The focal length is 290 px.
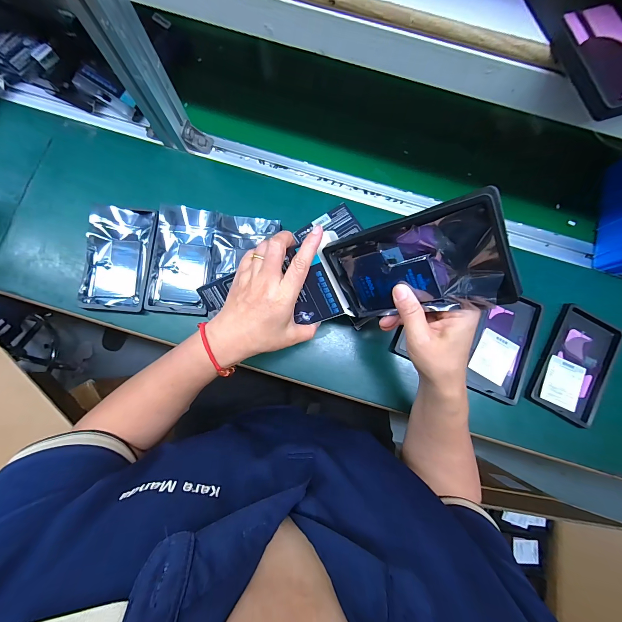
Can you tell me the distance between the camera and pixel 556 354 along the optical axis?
0.426 metres

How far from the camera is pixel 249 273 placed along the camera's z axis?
0.305 m

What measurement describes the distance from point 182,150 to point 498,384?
0.610 metres

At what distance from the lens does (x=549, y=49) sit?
9.50 inches

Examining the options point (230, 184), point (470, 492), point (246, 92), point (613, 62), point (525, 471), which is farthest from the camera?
point (525, 471)

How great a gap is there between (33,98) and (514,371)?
885mm

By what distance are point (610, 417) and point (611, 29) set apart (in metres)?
0.733

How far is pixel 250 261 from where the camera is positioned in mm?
310

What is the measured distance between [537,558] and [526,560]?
2.7cm

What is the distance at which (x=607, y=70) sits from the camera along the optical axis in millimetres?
238

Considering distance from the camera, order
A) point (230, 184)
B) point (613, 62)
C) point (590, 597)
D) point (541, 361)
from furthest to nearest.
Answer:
point (590, 597), point (230, 184), point (541, 361), point (613, 62)

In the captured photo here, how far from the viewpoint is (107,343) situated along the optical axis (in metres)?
1.107

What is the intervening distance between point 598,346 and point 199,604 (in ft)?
1.878

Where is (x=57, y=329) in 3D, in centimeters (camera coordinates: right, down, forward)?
(-92.4, 6.8, 104.0)

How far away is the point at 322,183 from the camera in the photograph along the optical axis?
470 millimetres

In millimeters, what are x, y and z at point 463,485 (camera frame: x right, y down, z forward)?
(178, 204, 333)

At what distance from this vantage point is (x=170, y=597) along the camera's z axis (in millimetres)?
147

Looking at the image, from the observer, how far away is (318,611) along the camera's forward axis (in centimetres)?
16.7

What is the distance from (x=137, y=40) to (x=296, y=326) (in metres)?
0.368

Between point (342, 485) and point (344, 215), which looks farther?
point (344, 215)

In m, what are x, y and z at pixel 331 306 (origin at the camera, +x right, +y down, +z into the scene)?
(0.023, -0.006, 0.332)

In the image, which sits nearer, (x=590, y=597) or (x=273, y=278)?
(x=273, y=278)

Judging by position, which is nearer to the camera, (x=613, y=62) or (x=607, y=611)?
(x=613, y=62)
